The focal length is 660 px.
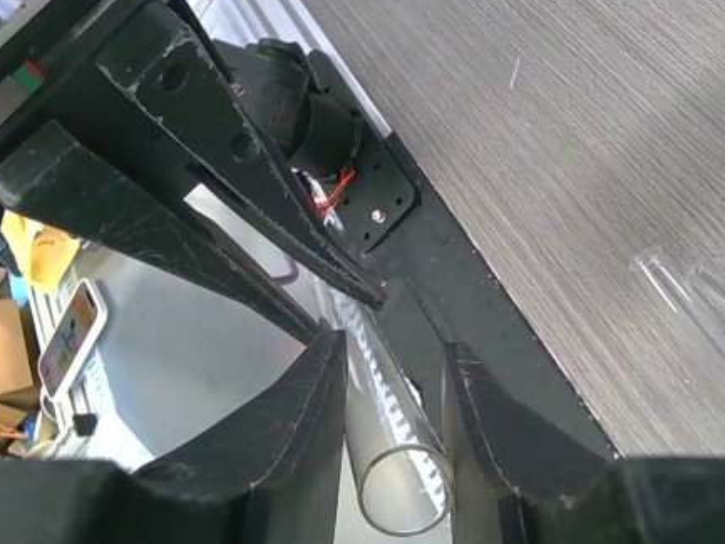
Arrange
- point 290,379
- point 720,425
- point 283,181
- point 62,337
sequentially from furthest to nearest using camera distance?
point 62,337
point 720,425
point 283,181
point 290,379

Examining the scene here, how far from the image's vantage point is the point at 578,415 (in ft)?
1.304

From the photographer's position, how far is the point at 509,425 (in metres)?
0.089

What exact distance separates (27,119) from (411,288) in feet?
1.197

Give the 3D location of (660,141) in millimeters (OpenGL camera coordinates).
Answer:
(180, 79, -384)

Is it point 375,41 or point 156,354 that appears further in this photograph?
point 156,354

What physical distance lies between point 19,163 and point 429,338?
0.359 meters

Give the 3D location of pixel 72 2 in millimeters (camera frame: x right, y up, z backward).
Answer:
(-66, 62, -154)

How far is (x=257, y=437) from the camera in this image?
0.086 metres

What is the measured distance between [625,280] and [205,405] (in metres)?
0.427

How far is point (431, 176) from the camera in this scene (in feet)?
1.639

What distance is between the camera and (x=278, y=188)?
0.196 metres

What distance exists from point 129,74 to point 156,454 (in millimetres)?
614

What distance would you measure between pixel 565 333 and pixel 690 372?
0.079 meters

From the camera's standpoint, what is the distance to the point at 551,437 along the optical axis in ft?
0.280

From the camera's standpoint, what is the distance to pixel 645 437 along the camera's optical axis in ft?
1.209

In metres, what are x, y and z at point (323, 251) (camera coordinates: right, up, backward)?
(-0.012, 0.006, -0.210)

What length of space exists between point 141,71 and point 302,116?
0.330m

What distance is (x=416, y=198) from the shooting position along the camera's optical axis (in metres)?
0.501

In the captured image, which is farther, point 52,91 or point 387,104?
point 387,104

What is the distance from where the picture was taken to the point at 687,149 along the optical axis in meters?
0.373

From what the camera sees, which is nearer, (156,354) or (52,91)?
(52,91)

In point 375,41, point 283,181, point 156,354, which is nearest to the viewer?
point 283,181
